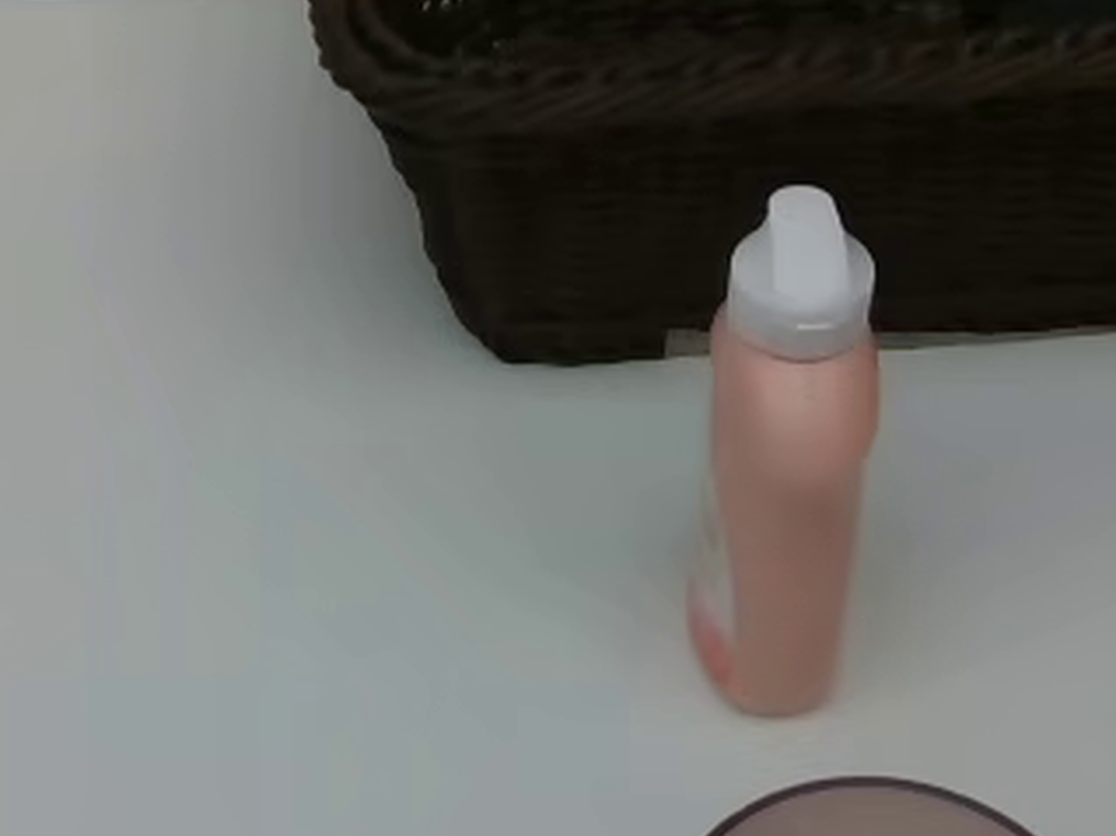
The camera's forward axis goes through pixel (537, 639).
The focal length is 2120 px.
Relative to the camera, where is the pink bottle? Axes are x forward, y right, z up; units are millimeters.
[407, 49, 57]
